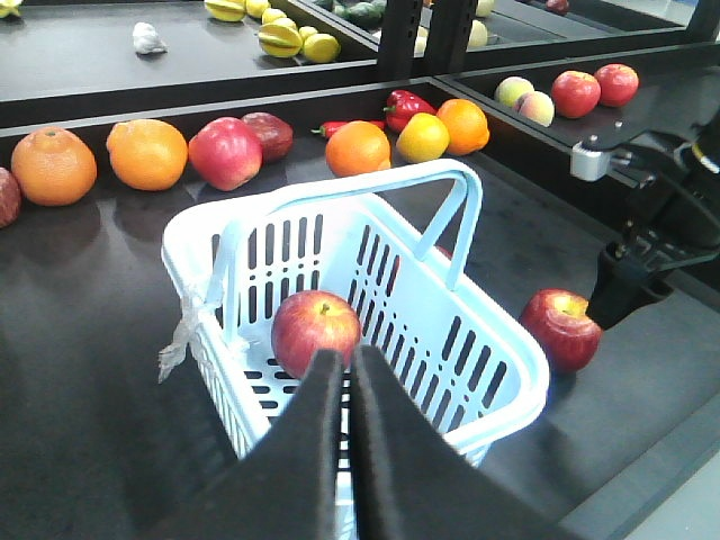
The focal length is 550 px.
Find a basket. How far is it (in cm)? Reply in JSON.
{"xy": [239, 253], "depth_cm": 31.3}
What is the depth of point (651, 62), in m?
1.44
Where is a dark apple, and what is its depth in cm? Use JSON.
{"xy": [554, 317], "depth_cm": 52.2}
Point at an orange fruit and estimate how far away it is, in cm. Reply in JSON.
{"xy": [146, 146], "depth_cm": 68.5}
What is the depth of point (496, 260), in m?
0.70
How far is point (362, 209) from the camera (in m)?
0.50
